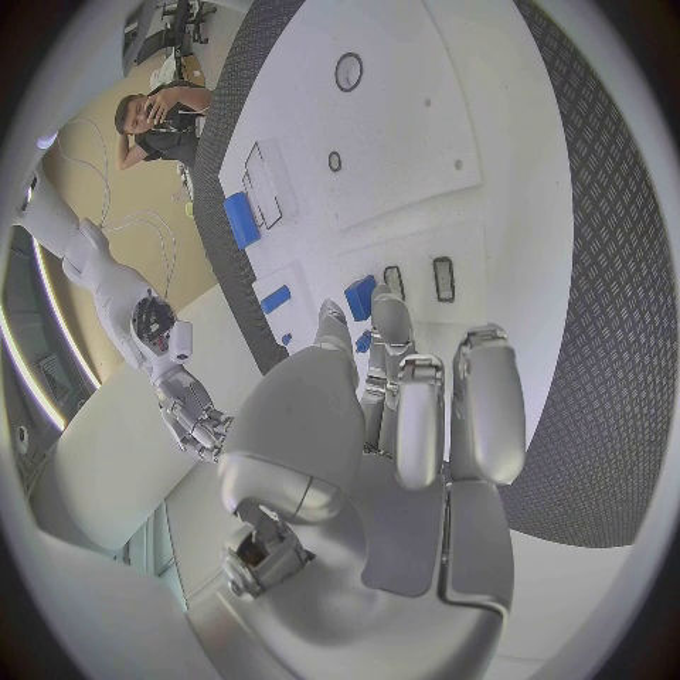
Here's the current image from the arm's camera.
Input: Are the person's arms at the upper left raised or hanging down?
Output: The person's arms are raised, with the hands up by the head.
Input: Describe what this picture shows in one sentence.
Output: A fisheye view shows a silver robot hand reaching over a white surface with blue pieces and dark outlined shapes, with another robot arm at the left and a person in the background.
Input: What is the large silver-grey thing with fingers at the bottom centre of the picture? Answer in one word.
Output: Hand
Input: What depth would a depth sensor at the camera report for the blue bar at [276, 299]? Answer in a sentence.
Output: I'd estimate 8.5 inches.
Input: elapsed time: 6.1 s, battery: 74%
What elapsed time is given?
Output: The elapsed time is 6.1 s.
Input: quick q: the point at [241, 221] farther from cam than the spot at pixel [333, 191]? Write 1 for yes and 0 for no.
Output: 1
